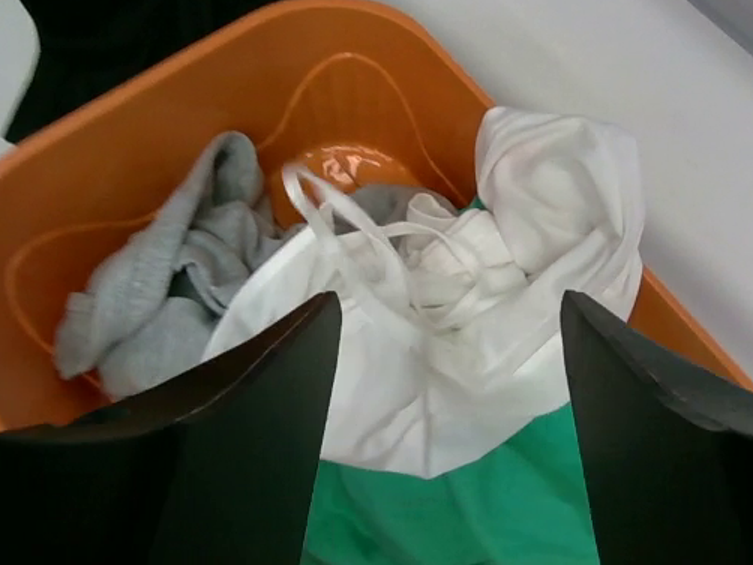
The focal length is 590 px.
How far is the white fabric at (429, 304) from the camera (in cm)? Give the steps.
Actual size ≈ 19.3 cm
Edge pixels: (357, 466), (515, 112)
Size in pixels = √((515 - 357)² + (466 - 112)²) = 388 px
Distance = focal length × actual size / size in pixels = 590 × 19.3 / 388 = 29.3 cm
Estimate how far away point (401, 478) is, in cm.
32.6
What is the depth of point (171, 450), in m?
0.065
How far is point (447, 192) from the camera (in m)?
0.417
